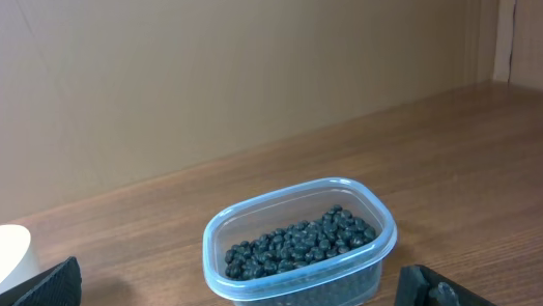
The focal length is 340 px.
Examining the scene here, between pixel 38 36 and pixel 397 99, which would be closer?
pixel 38 36

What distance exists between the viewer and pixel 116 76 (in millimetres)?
540

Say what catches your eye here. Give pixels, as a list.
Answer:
- clear plastic tub (299, 251)

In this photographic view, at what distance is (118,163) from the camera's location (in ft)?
1.97

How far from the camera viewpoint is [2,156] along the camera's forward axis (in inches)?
21.69

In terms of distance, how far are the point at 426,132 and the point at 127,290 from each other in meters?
0.48

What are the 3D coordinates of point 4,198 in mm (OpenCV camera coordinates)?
(-496, 85, 580)

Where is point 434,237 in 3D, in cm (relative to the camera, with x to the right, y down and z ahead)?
(16.2, 8.4, 34.7)

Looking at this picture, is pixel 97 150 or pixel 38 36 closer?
pixel 38 36

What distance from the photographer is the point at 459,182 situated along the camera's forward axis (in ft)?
1.37

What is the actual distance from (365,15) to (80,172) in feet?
1.90

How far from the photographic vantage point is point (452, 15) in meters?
0.62

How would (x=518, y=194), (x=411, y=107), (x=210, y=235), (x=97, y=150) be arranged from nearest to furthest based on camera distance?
(x=210, y=235)
(x=518, y=194)
(x=97, y=150)
(x=411, y=107)

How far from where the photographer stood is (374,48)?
612 mm

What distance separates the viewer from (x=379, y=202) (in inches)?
11.77

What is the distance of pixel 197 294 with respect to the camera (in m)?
0.34

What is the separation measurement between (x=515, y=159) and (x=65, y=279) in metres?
0.50

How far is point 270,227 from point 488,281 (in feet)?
0.63
